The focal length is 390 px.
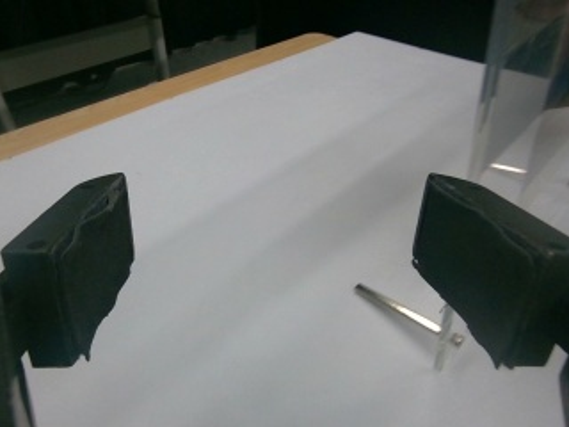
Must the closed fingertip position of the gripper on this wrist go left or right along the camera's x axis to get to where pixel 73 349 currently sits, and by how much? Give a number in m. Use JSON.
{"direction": "left", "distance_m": 0.035}

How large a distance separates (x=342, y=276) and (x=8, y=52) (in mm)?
1757

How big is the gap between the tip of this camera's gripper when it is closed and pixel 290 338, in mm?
152

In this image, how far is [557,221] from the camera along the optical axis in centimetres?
33.5

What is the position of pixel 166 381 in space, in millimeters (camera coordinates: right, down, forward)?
(-66, 94, 209)

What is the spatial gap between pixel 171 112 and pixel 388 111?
0.26 meters

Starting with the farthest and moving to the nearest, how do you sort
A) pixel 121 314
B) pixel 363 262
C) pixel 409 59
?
pixel 409 59, pixel 363 262, pixel 121 314

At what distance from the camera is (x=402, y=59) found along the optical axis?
0.62 m

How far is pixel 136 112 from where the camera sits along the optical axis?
1.481 ft

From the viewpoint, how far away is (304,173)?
37.0cm

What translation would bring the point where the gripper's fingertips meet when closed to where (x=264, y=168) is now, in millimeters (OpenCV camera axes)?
(-15, -39, 266)

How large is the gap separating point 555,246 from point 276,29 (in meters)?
1.61

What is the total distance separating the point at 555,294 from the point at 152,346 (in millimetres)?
208

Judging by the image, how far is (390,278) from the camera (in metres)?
0.28

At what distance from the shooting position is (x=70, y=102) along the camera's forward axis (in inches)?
75.73

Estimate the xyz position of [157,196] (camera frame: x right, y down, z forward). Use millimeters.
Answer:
(-112, -15, 332)

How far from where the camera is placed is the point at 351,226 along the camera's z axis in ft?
1.04

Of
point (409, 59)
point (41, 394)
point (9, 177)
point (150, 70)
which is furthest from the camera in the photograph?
point (150, 70)

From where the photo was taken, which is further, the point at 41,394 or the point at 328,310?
the point at 328,310

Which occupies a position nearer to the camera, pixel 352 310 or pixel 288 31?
pixel 352 310

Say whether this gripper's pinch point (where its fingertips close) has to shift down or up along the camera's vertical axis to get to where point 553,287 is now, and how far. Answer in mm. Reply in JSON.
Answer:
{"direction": "down", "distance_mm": 18}

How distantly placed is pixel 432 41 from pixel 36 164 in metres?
1.04

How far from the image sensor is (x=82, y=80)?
205.5cm

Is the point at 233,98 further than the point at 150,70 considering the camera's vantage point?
No

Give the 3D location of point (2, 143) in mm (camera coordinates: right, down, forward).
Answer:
(-331, -83, 422)

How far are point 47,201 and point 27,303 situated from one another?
0.983ft

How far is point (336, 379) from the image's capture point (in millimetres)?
219
